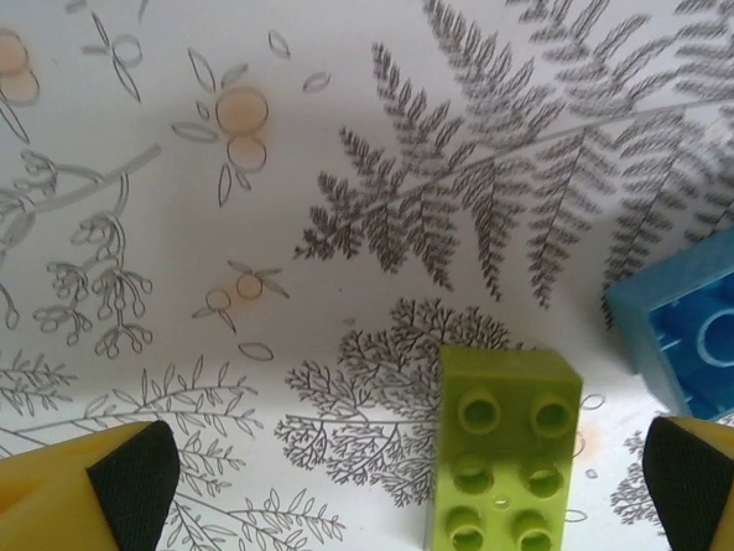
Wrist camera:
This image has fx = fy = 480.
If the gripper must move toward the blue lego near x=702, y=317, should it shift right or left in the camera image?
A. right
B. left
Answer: A
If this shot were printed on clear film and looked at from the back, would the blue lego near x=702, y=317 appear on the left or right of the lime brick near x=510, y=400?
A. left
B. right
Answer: A
